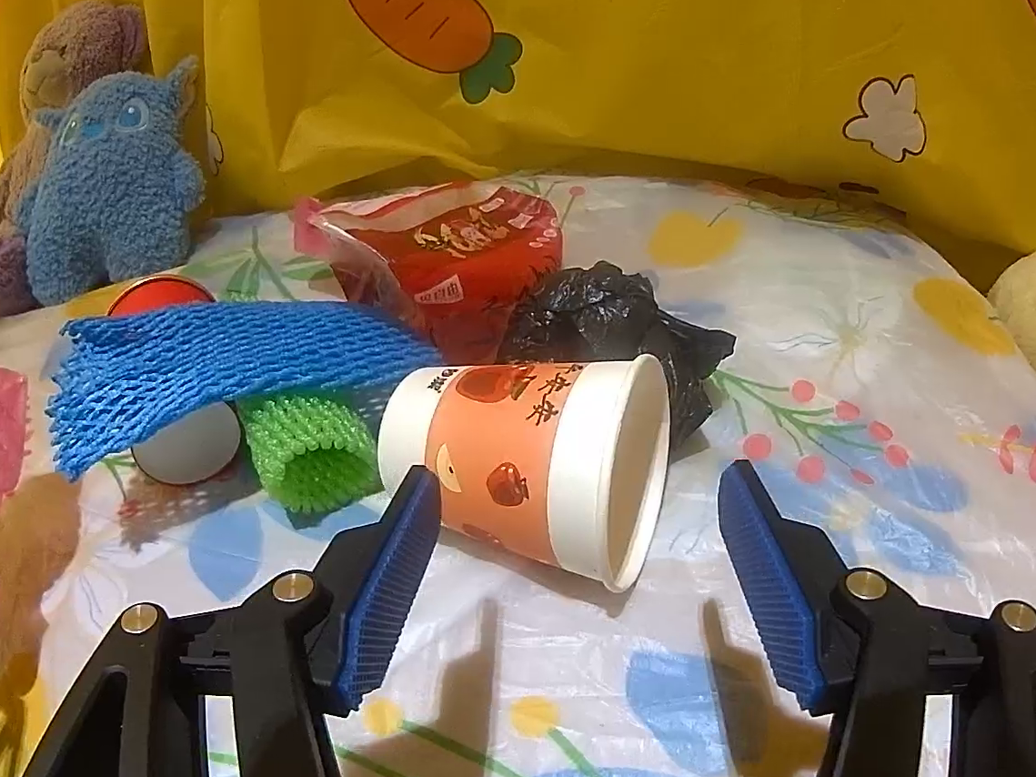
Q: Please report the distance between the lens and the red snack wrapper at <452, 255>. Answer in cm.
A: 25 centimeters.
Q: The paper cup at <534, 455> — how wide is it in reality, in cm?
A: 6 centimeters.
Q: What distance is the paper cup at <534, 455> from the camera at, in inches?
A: 6 inches.
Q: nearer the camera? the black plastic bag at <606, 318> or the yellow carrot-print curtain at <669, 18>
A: The black plastic bag.
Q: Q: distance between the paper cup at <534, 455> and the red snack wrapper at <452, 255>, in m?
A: 0.13 meters.
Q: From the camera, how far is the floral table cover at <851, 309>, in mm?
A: 285 millimeters.
